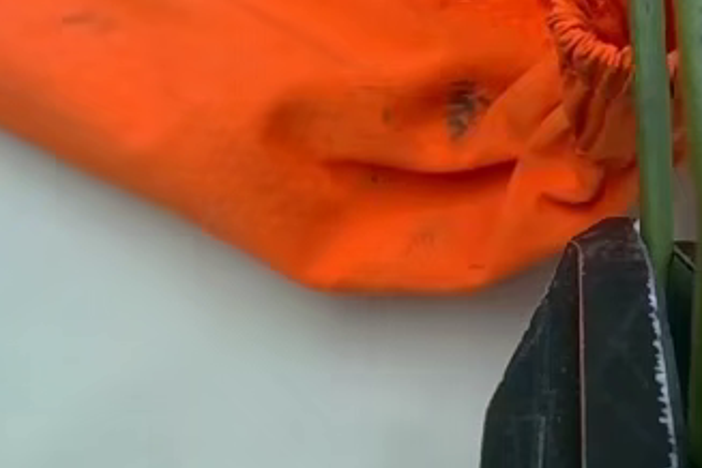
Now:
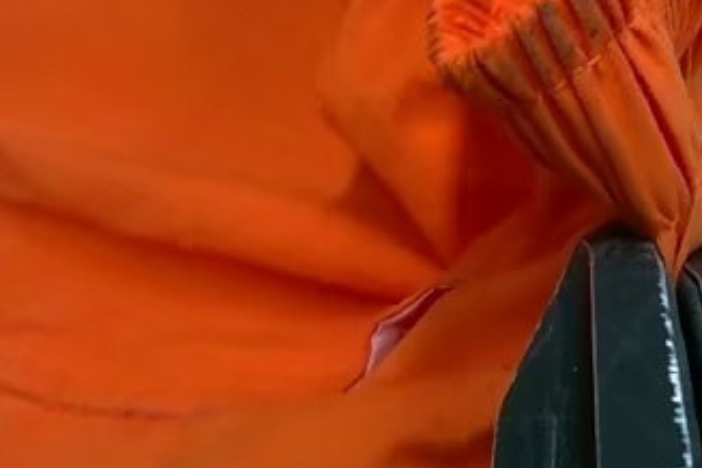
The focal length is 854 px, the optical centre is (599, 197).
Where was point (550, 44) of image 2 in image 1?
moved
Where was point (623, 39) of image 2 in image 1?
moved
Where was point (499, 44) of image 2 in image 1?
moved
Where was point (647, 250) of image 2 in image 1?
on the gripper
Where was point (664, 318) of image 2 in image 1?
on the gripper
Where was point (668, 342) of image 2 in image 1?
on the gripper
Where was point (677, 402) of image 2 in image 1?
on the gripper
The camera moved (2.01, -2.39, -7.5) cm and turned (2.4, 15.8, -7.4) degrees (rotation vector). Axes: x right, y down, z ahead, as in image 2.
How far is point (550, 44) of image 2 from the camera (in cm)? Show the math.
In image 1: it moved, so can't triangulate
Estimated depth ≈ 7.4 cm
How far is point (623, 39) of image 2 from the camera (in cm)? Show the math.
In image 1: it moved, so can't triangulate
Estimated depth ≈ 7.8 cm
